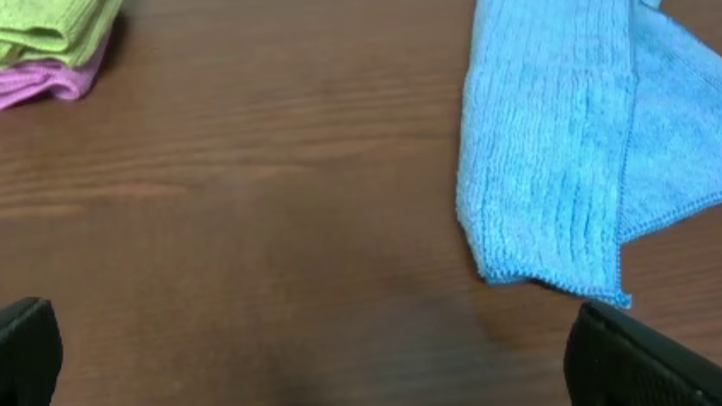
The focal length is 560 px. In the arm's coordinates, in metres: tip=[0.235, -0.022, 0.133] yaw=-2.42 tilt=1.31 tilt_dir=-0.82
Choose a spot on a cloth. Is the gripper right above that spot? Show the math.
Cloth: at (623, 132)
Going straight down, the gripper lands: below the picture
Offset right in the picture ~ 0.165 m
Offset up in the picture ~ 0.185 m
Picture right, in the arm's axes = (cos(yaw), sin(yaw)) = (cos(-2.42), sin(-2.42)) = (-0.751, -0.661)
Picture up, in the arm's axes = (-sin(yaw), cos(yaw)) = (0.661, -0.751)
Move = offset right * picture right + offset up * picture up = 0.165 * (-0.751, -0.661) + 0.185 * (0.661, -0.751) = (-0.002, -0.248) m
Goal = tip + move = (0.235, -0.022) + (-0.002, -0.248) = (0.233, -0.270) m
Distance to move = sqrt((-0.002)**2 + (-0.248)**2) = 0.248 m
Lined up (within 0.02 m)? 0.248 >= 0.02, so no
